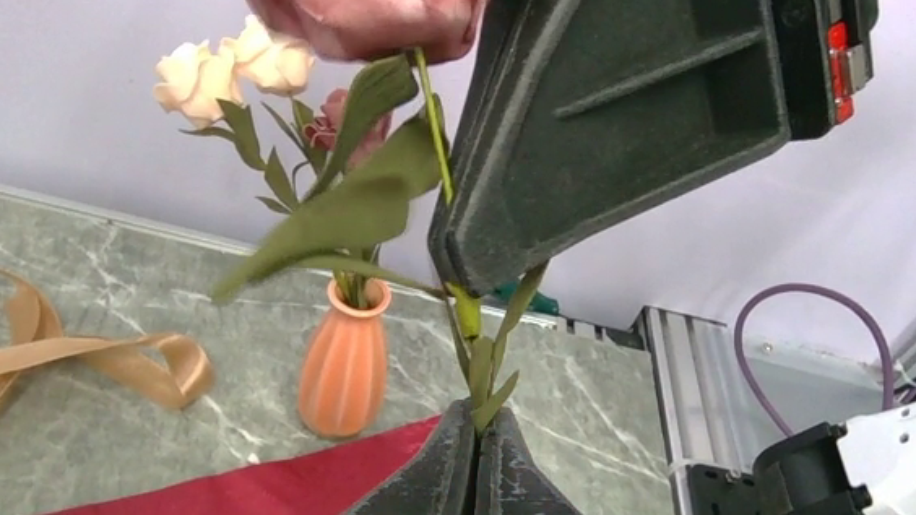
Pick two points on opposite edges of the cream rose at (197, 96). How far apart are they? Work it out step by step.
Real size ≈ 4.1 cm
Edge pixels: (187, 45), (204, 127)
Size in the image = sqrt((204 - 187)^2 + (127 - 45)^2) = 84 px
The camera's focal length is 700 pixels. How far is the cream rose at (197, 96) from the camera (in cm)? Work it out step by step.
Distance from the camera = focal length * real size / size in the image = 700 * 4.1 / 84 = 34.2 cm
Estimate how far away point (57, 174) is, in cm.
61.5
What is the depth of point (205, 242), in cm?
60.1
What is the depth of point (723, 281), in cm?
69.6
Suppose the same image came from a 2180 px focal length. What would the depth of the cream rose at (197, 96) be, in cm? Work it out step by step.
Distance from the camera = focal length * real size / size in the image = 2180 * 4.1 / 84 = 106.4 cm
